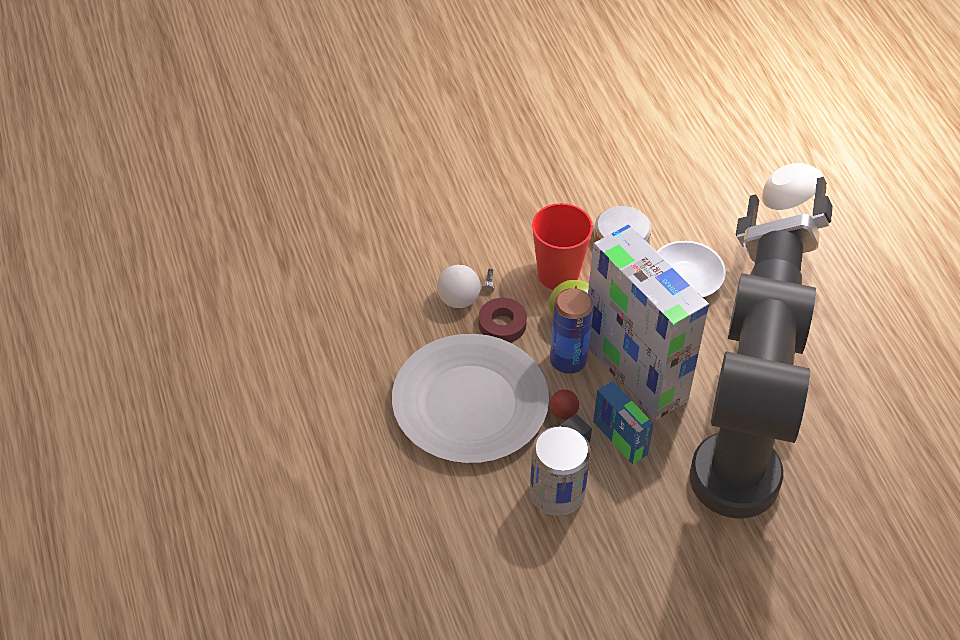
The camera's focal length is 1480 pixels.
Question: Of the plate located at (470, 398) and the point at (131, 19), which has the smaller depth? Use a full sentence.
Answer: Between the plate located at (470, 398) and the point at (131, 19), the one closer to the camera is the plate located at (470, 398).

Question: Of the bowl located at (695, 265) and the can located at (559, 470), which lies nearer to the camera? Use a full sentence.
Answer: Of the bowl located at (695, 265) and the can located at (559, 470), nearest the camera position is the can.

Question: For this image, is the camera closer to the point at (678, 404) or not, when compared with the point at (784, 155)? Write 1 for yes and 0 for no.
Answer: 1

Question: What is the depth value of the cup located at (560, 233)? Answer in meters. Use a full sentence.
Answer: From the lens, the cup located at (560, 233) is about 2.17 meters away.

